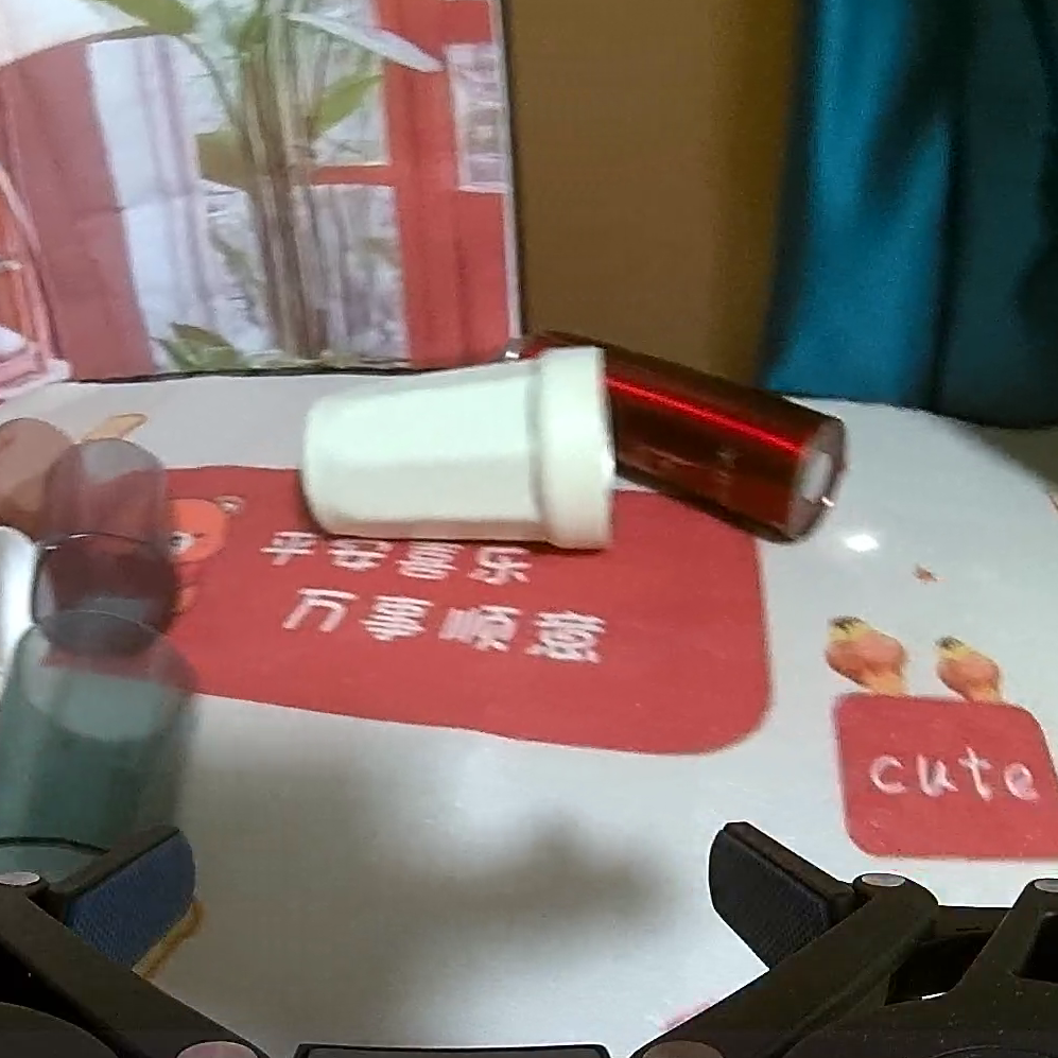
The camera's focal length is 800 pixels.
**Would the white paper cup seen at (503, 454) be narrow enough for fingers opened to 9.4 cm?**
Yes.

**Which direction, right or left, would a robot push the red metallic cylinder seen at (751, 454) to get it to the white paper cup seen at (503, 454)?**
left

